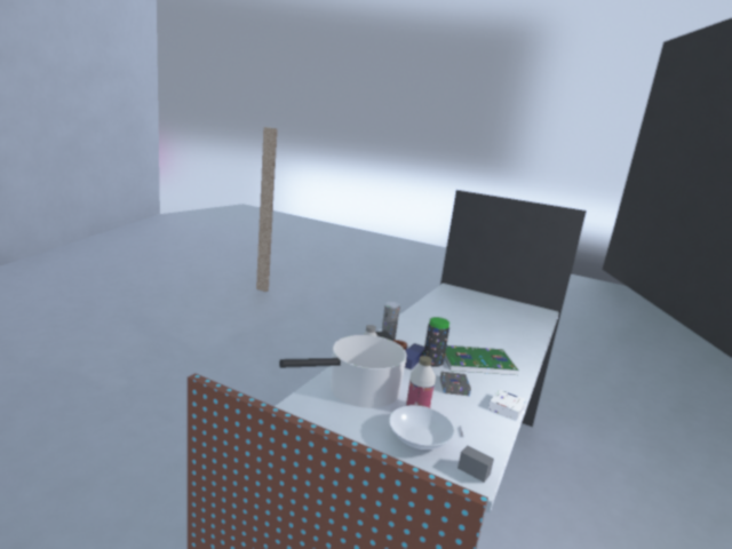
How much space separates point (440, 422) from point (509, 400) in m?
0.241

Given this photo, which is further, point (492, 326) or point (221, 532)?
point (492, 326)

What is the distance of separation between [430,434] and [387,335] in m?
0.433

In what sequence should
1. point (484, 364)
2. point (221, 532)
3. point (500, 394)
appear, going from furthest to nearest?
point (484, 364), point (500, 394), point (221, 532)

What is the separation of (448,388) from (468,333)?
1.570ft

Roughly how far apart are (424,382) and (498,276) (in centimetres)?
117.1

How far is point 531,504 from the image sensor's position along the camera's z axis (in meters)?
1.791

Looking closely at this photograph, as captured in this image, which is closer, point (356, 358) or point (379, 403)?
point (379, 403)

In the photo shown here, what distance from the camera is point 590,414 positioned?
97.01 inches

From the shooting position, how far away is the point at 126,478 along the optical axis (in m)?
1.693

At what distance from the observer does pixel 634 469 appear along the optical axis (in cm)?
206.6

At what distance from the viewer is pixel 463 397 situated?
1.324 metres

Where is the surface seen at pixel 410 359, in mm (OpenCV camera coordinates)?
(134, 259, 1436)

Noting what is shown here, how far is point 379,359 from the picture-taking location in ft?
4.541

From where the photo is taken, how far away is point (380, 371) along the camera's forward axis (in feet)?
3.903

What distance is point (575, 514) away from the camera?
1.772 m

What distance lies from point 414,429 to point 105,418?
1.509 m

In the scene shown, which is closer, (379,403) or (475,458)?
(475,458)

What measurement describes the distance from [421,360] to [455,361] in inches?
13.79

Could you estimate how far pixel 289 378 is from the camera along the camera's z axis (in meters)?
2.479

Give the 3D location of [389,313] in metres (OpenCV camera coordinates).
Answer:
(0.078, 0.132, 1.575)

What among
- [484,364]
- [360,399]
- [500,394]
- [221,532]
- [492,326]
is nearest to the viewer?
[221,532]

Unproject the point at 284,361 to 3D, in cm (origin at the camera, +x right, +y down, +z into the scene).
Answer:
(-19.3, 20.6, 111.2)
